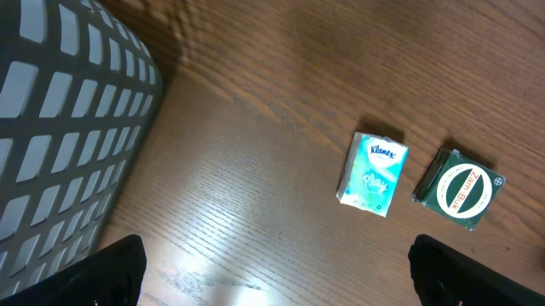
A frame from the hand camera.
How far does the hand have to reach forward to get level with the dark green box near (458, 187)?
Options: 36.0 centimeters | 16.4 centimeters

16.4 centimeters

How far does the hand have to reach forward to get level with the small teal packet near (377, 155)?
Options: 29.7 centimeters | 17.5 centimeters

17.5 centimeters

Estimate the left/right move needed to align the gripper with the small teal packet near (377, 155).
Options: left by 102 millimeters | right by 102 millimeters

right by 102 millimeters

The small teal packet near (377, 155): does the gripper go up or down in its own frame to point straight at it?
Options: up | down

down

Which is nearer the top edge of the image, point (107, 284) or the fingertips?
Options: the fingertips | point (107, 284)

the fingertips

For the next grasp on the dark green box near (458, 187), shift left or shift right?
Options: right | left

right

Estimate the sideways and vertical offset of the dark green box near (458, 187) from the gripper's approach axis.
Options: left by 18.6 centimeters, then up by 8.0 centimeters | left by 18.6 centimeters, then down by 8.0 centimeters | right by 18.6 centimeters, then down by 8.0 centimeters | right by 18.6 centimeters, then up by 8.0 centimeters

right by 18.6 centimeters, then down by 8.0 centimeters

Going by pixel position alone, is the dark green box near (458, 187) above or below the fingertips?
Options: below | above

above

